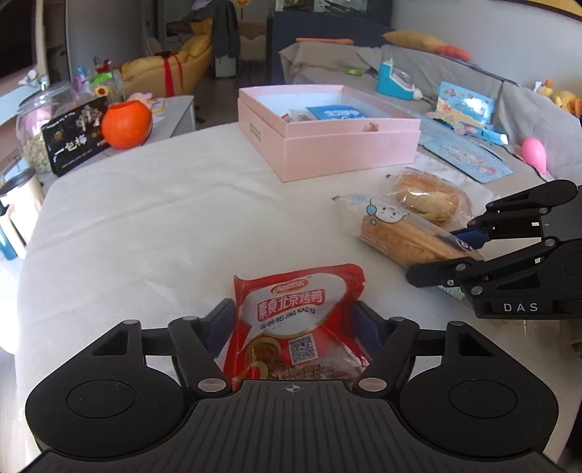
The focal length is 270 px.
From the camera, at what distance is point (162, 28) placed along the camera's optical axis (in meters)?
4.102

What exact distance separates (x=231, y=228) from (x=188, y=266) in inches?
2.06

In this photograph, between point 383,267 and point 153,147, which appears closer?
point 383,267

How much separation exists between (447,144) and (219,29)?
5.649 feet

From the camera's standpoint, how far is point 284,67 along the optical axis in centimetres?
170.9

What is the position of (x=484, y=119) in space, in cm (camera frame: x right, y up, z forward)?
(84.3, 53.0, 88.3)

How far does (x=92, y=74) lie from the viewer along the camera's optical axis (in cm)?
228.9

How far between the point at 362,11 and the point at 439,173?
7.301 feet

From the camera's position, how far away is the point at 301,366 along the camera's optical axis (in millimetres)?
124

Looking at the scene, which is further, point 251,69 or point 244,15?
point 244,15

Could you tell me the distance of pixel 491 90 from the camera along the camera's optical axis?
32.41 inches

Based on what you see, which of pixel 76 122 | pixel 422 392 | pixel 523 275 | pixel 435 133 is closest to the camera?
pixel 422 392

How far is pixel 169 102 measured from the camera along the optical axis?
1.037m

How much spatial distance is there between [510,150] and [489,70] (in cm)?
72.2

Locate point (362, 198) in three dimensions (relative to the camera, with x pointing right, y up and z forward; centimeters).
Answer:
(5.6, 3.3, 20.9)

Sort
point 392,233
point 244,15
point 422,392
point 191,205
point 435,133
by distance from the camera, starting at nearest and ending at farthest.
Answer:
1. point 422,392
2. point 392,233
3. point 191,205
4. point 435,133
5. point 244,15

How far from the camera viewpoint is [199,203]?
25.4 centimetres

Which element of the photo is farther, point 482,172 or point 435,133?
point 435,133

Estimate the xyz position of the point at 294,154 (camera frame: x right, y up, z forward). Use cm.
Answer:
(0.3, 8.7, 26.9)

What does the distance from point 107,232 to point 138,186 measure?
82 millimetres

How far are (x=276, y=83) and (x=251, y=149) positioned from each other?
184.0 cm

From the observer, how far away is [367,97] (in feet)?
1.276

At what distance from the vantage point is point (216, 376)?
0.064 metres
